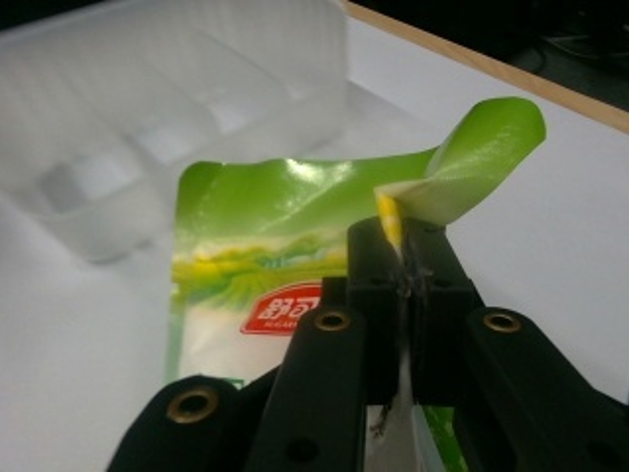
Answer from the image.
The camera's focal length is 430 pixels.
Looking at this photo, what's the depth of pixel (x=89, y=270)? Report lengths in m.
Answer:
About 0.276 metres.
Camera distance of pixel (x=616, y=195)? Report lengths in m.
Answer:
About 0.275 metres.
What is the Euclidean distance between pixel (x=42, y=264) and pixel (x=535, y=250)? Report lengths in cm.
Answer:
About 30.9 centimetres.
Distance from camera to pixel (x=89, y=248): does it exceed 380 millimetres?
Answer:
No.
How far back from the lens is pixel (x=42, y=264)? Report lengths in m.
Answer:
About 0.283 metres.
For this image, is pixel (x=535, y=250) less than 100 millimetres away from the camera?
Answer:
No.
